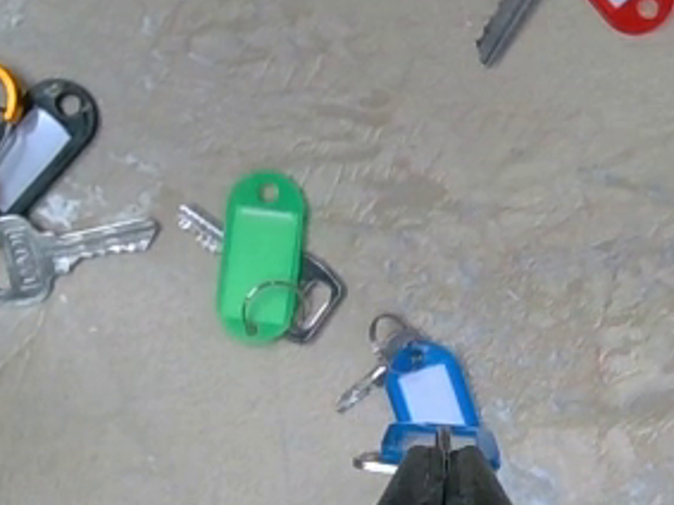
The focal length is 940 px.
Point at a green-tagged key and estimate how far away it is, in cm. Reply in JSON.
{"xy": [270, 210], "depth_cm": 26.5}
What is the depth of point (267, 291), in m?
0.264
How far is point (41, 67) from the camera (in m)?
0.265
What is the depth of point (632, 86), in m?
0.268
